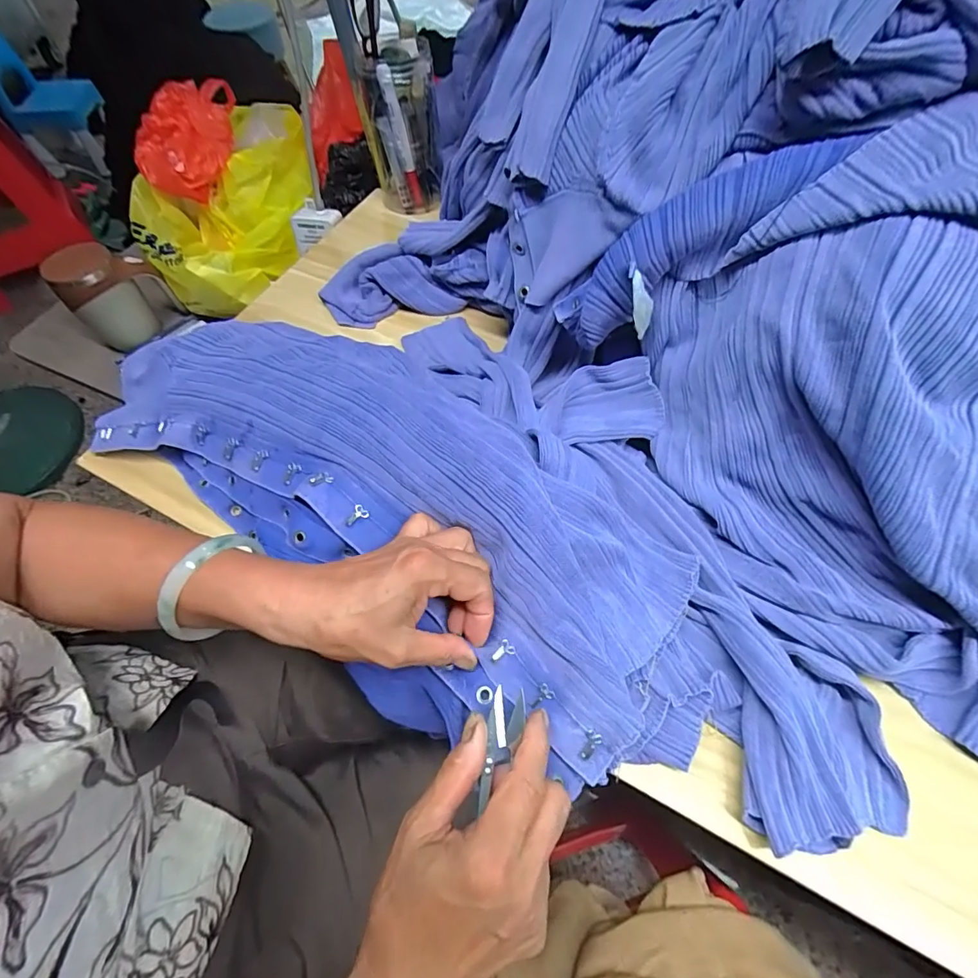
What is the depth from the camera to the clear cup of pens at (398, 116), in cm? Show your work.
Opposite edges: (391, 39), (411, 213)
Real size parallel to the image plane: about 20.9 cm
Size in the image = sqrt((411 - 391)^2 + (213 - 39)^2) = 175 px
Focal length: about 480 px
Depth = focal length * real size / size in the image = 480 * 20.9 / 175 = 57.3 cm
